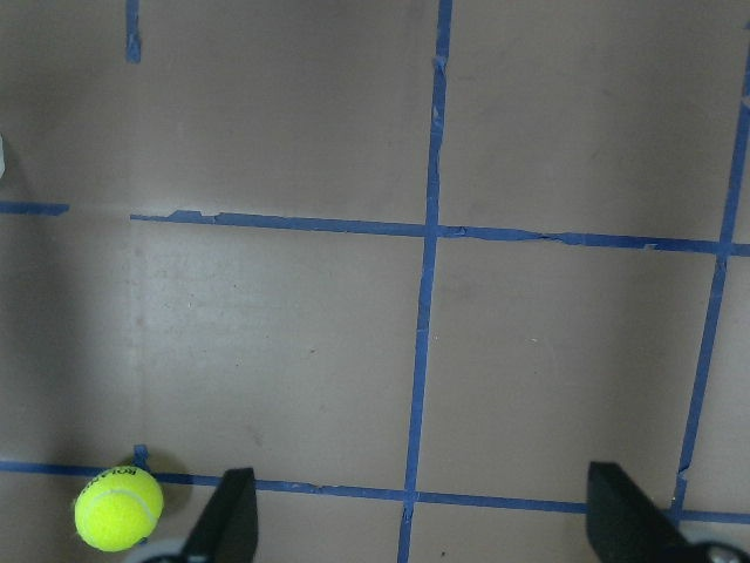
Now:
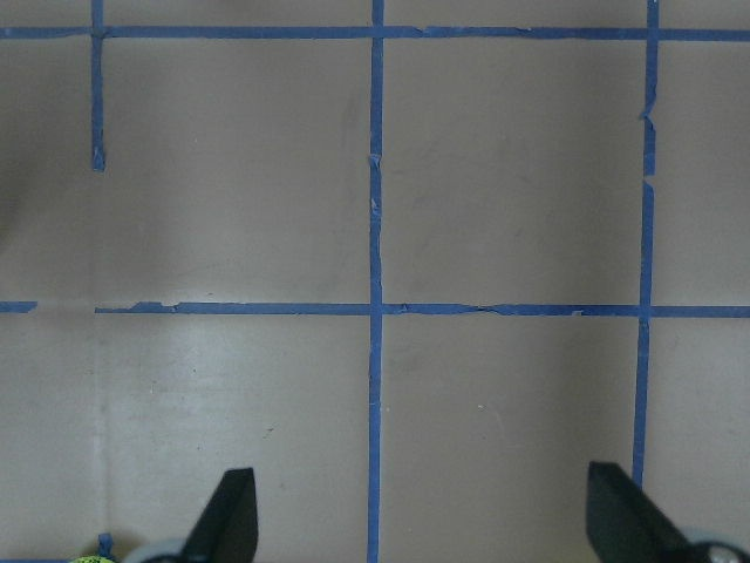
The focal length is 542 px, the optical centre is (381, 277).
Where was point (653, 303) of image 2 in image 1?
[734, 240]
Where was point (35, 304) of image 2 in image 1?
[67, 207]
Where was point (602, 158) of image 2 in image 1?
[698, 73]
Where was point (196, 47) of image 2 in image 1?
out of view
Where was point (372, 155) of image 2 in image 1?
[437, 57]
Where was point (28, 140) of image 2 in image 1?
[57, 23]
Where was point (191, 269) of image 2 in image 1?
[233, 177]
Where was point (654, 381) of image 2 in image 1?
[724, 324]
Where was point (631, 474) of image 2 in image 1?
[686, 418]
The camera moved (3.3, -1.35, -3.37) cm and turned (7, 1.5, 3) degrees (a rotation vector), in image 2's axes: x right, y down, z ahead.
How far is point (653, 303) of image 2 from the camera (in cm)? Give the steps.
Same point in image 1: (734, 240)
Lens distortion: small
Without the rotation = (734, 240) rotated by (-7, -1.5, -3) degrees = (713, 289)
Disparity in x = 713 - 653 = 60 px
Pixels from centre = 713 - 381 = 332 px
Depth = (focal length × move right - pixels from centre × move ahead) / disparity = (542 × 3.3 - 332 × (-3.37)) / 60 = (1788.6 - (-1118.84)) / 60 = 2907.44 / 60 = 48.5 cm
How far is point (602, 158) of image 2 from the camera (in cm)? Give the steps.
Same point in image 1: (698, 73)
Lens distortion: small
Without the rotation = (698, 73) rotated by (-7, -1.5, -3) degrees = (659, 133)
Disparity in x = 659 - 602 = 57 px
Pixels from centre = 659 - 381 = 278 px
Depth = (focal length × move right - pixels from centre × move ahead) / disparity = (542 × 3.3 - 278 × (-3.37)) / 57 = (1788.6 - (-936.86)) / 57 = 2725.46 / 57 = 47.8 cm
